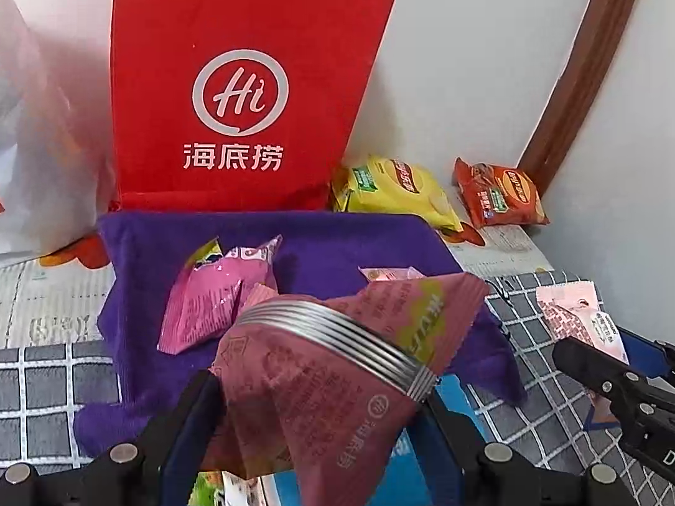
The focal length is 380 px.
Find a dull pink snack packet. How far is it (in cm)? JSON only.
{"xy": [303, 408], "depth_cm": 8.8}
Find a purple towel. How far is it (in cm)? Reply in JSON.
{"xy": [324, 248], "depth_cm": 40.6}
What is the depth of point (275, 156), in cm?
35.6
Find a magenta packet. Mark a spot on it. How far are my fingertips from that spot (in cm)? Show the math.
Where the fingertips would meet: at (309, 380), depth ≈ 13.1 cm
Magenta packet: at (210, 287), depth ≈ 27.8 cm
Forward = object depth - fingertip depth = 27.8 - 13.1 = 14.7 cm
Right of the fingertips ≈ -7.3 cm
Down from the fingertips ≈ -3.0 cm
Straight-line distance = sqrt(forward^2 + right^2 + down^2) = sqrt(14.7^2 + (-7.3)^2 + (-3.0)^2) = 16.7 cm
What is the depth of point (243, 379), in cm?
9.5
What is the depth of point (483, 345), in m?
0.337
